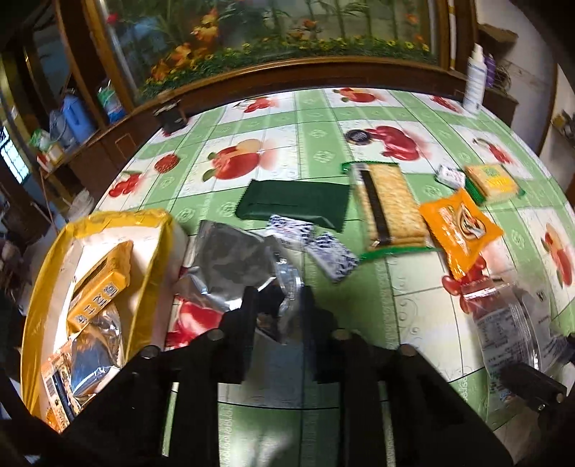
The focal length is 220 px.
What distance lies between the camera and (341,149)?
24.0 cm

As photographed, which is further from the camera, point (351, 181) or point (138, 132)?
point (138, 132)

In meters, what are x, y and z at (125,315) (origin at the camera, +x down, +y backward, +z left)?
(0.068, -0.147, 0.128)

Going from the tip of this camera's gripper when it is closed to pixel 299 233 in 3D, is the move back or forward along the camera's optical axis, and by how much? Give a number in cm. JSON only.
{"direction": "forward", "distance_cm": 3.0}

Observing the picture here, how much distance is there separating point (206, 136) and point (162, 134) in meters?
0.159

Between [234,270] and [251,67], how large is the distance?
3.531 ft

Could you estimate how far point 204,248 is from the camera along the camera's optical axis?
151mm

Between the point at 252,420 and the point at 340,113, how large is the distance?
15.29 inches

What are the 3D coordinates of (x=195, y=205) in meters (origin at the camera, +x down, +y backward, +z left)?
(-0.032, -0.223, 0.086)

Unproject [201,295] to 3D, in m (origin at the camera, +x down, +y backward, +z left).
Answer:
(0.038, -0.131, 0.047)

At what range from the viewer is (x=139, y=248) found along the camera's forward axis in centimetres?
19.3

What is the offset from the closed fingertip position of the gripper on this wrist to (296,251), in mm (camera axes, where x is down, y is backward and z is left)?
(-23, -34, -15)

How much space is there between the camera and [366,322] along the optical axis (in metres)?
0.125

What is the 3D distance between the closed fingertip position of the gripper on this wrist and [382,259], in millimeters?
81

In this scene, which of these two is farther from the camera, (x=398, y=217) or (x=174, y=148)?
(x=174, y=148)

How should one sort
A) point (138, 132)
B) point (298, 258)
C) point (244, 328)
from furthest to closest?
point (138, 132) > point (298, 258) > point (244, 328)

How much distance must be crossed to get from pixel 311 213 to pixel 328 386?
0.129 meters

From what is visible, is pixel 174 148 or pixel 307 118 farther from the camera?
pixel 174 148

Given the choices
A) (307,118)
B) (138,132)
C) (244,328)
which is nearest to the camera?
(244,328)

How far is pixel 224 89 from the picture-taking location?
2.965 feet

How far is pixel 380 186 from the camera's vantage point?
6.46 inches

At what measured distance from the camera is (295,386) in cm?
10.9

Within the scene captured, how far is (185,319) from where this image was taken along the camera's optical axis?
147mm

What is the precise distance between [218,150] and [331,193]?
0.600 ft

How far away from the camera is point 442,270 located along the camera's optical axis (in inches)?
5.11

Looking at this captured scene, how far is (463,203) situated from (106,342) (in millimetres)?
309

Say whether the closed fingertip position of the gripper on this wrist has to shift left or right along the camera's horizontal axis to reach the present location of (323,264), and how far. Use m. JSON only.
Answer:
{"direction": "right", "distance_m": 0.032}
